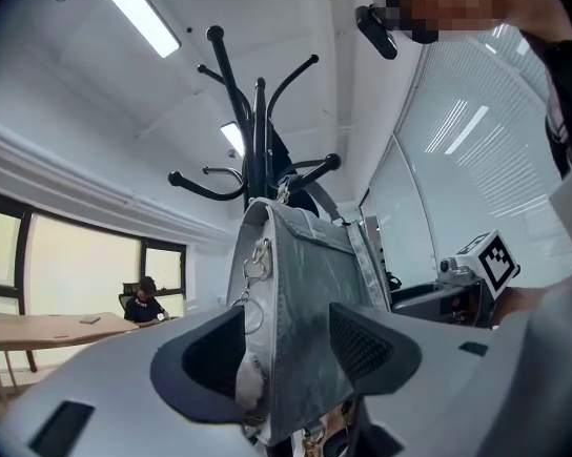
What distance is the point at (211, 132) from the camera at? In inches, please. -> That's 80.1 inches.
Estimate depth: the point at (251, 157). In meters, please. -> About 0.237 meters from the camera.
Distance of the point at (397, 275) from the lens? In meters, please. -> 1.650 meters from the camera.
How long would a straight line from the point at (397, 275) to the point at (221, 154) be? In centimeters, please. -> Just about 323.7 centimeters.
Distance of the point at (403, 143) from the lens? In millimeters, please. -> 1177 millimeters, roughly.
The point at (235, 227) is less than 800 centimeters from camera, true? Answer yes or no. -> yes
